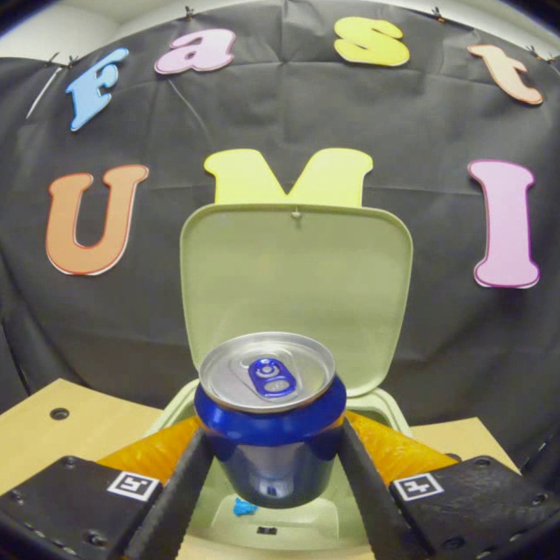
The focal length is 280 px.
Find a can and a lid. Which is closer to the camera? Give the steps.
Can: pixel (270, 395), depth ≈ 10.1 cm
Lid: pixel (294, 268), depth ≈ 21.6 cm
Comparison: 10.1 < 21.6
Closer to the camera: can
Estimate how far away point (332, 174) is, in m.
0.502
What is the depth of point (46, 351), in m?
0.613
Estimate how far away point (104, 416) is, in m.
0.519
